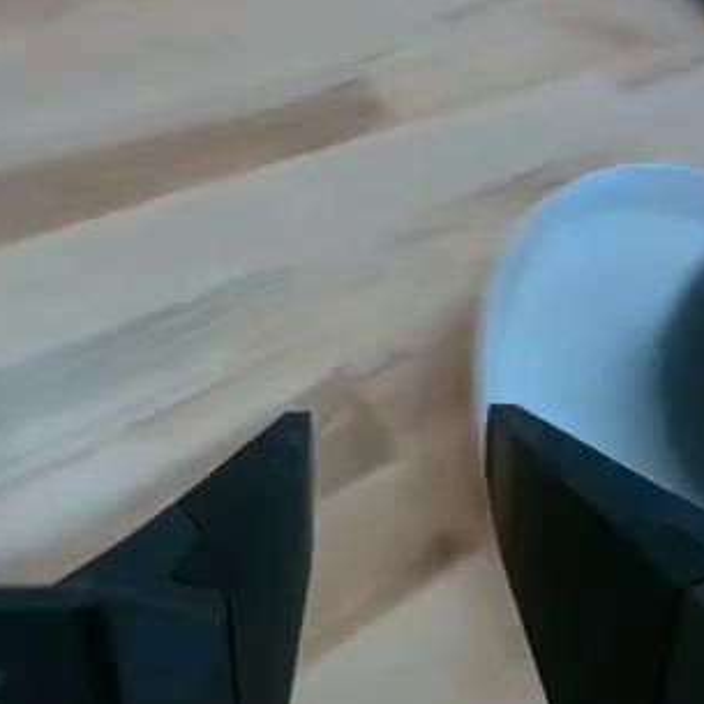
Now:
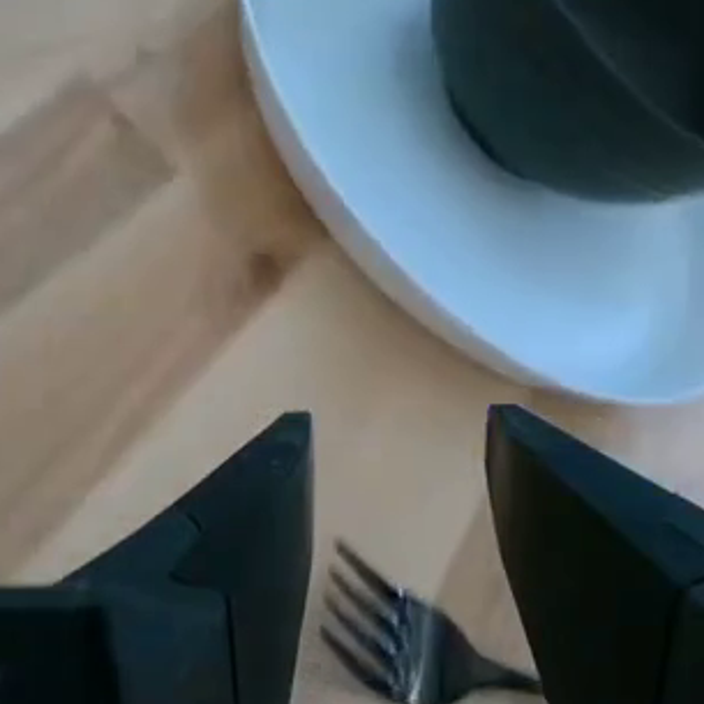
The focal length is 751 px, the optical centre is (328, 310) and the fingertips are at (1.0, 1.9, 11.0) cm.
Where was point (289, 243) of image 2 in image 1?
[473, 531]
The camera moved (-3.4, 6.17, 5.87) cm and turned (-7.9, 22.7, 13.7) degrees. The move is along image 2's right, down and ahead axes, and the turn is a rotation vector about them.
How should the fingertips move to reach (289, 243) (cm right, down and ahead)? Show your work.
Same point in image 1: (473, 531)
Lens distortion: small
With the camera's turn undone = (473, 531) rotated by (7.9, -22.7, -13.7) degrees = (209, 417)
Parallax in y = 417 - 243 = 174 px
Pixels from centre = 417 - 310 = 107 px
Depth = (focal length × move down - pixels from centre × move ahead) / parallax = (751 × 6.17 - 107 × 5.87) / 174 = (4633.67 - 628.09) / 174 = 4005.58 / 174 = 23.0 cm
Right of the camera = (x - centre x) × depth / focal length = (289 - 328) × 23.0 / 751 = -1.2 cm
Down from the camera = (y - centre y) × depth / focal length = (243 - 310) × 23.0 / 751 = -2.1 cm
Offset = (right, down, depth) - fingertips = (-1.2, -2.1, 23.0) - (1.0, 1.9, 11.0) = (-2.2, -4.0, 12.0) cm
Between the fingers? no
